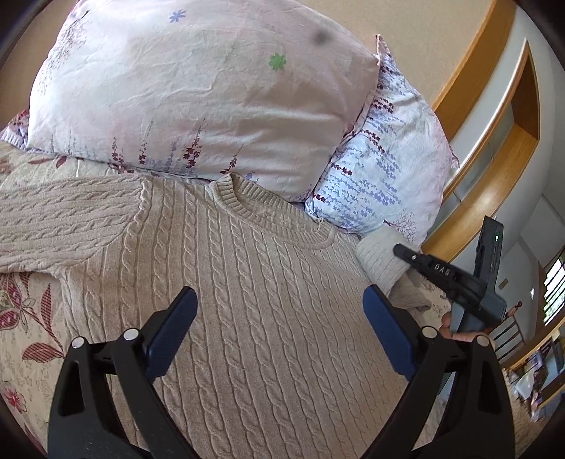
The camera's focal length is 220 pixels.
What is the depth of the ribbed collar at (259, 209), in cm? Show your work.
Real size: about 20.1 cm
Endpoints: (210, 182), (328, 247)
Apparent size = sqrt((328 - 210)^2 + (247 - 182)^2) = 135 px
Depth = focal length * real size / apparent size = 220 * 20.1 / 135 = 32.8 cm
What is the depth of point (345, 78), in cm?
25.4
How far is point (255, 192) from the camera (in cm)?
31.5
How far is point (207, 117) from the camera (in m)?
0.21
